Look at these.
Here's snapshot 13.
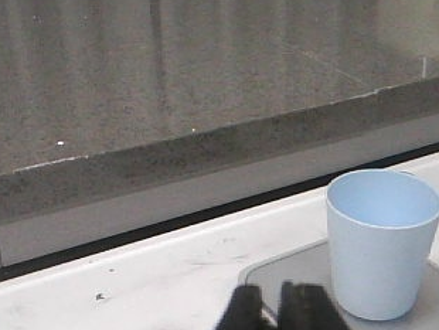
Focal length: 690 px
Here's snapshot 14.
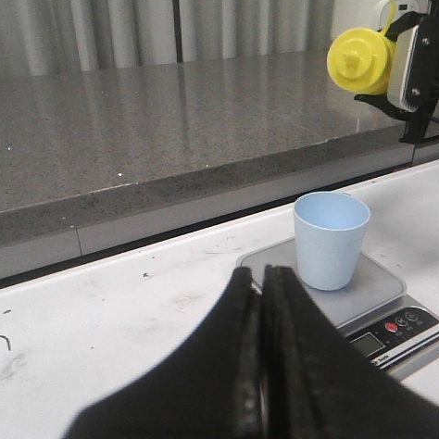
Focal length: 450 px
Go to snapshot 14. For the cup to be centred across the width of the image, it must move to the left.
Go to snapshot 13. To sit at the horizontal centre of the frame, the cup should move left.
